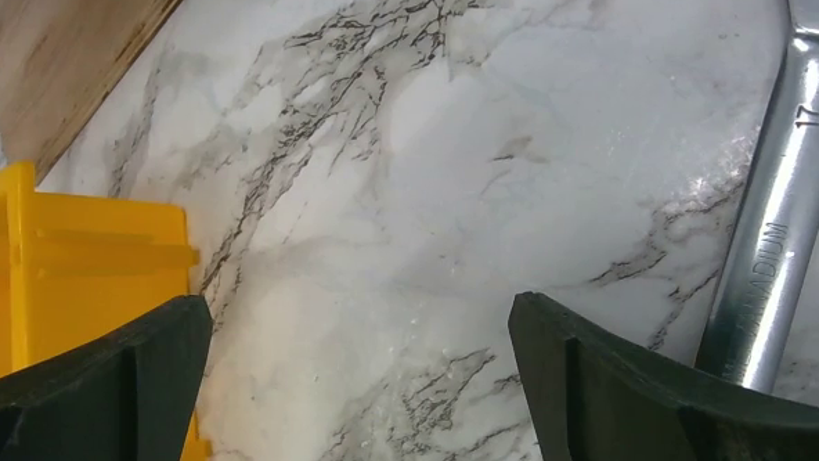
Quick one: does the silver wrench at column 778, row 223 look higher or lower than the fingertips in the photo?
Higher

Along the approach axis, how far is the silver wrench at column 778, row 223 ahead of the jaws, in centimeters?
0.8 centimeters

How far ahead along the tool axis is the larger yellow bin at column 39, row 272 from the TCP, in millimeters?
36 millimeters

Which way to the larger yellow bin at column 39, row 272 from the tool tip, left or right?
Left

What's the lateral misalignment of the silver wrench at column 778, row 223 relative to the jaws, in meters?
Right by 0.106 meters

